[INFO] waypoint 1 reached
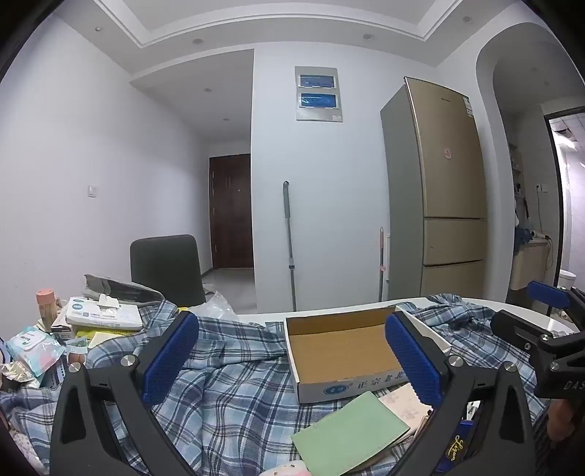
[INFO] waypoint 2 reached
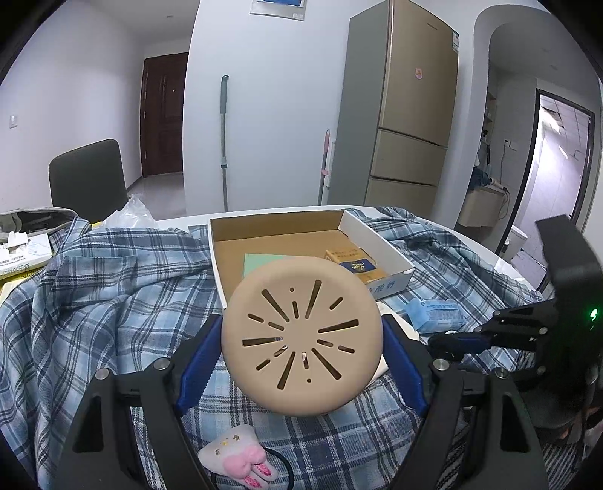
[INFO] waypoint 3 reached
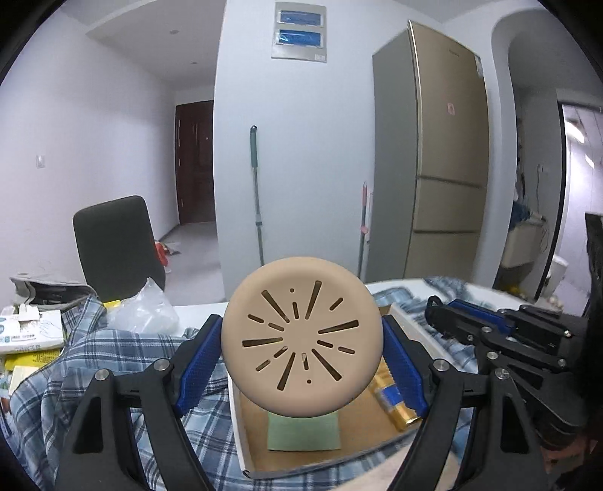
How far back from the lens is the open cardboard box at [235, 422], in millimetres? 154 mm
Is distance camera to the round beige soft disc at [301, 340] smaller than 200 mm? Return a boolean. True
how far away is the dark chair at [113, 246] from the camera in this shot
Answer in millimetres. 688 mm
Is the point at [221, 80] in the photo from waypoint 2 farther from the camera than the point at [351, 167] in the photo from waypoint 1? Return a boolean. False
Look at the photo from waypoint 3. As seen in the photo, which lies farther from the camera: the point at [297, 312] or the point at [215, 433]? The point at [215, 433]
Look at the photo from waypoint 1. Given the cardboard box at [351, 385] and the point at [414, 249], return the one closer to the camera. The cardboard box at [351, 385]
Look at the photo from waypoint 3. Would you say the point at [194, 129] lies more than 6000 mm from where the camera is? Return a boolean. False
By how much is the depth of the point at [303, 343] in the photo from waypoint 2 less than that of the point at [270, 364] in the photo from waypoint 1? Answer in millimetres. 227 mm
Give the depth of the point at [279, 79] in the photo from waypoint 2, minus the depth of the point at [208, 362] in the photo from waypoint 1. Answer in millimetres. 767 mm
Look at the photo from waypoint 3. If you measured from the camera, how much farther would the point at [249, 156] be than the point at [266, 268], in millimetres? 1064 mm
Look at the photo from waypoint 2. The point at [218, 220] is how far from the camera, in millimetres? 325 mm
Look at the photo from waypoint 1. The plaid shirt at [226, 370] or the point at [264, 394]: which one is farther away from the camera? The plaid shirt at [226, 370]
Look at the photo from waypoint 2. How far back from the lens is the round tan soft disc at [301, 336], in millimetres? 103 mm
